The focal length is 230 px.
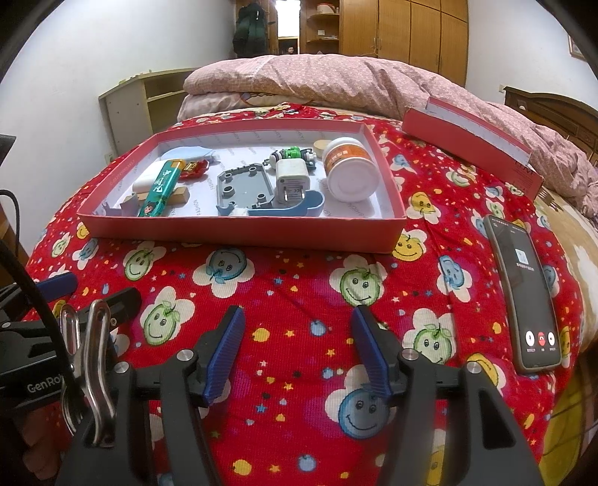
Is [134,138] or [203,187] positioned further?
[134,138]

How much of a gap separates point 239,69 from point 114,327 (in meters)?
0.84

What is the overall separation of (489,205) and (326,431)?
269 mm

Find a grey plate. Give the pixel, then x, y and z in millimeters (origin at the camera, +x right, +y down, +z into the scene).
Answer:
(243,187), at (-49, -56, 190)

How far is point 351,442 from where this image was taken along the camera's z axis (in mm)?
77

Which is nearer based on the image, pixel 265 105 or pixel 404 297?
pixel 404 297

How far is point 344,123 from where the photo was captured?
0.23 metres

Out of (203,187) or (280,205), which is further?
(203,187)

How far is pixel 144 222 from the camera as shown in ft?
0.44

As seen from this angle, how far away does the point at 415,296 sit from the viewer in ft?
0.41

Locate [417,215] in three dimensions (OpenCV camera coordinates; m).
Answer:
(0.098, -0.030, 0.173)

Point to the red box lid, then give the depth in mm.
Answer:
[471,149], 268 mm

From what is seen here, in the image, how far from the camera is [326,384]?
9.8 centimetres

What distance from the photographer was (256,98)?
62.7cm

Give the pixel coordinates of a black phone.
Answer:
(523,284)

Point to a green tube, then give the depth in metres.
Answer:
(159, 190), 0.166 metres

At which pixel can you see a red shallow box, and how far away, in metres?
[239, 228], 0.134 metres

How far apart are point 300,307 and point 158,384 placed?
0.276 ft

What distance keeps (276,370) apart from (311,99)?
0.74 metres

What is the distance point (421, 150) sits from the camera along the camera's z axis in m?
0.26

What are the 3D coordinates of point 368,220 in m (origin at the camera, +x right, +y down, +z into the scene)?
(0.039, -0.017, 0.125)

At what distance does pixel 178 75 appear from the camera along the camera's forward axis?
1.11 m

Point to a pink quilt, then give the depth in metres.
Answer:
(336, 82), 0.566 metres
